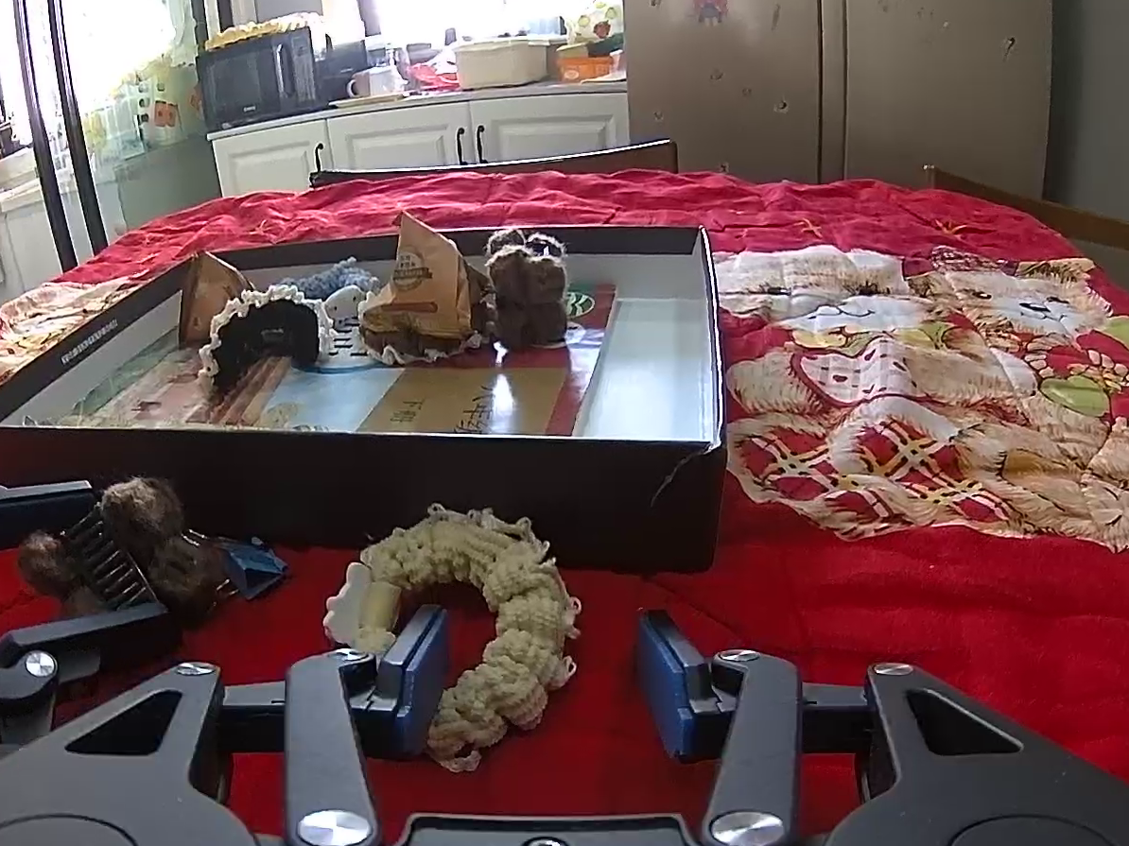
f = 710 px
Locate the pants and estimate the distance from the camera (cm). Not in frame.
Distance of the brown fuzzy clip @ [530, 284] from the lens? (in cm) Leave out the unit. 29.2
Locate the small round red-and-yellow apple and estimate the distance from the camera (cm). Not in this picture.
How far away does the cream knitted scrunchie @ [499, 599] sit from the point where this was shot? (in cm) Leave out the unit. 15.4
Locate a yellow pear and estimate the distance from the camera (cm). Not in frame.
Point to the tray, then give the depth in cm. [701, 464], 17.3 cm
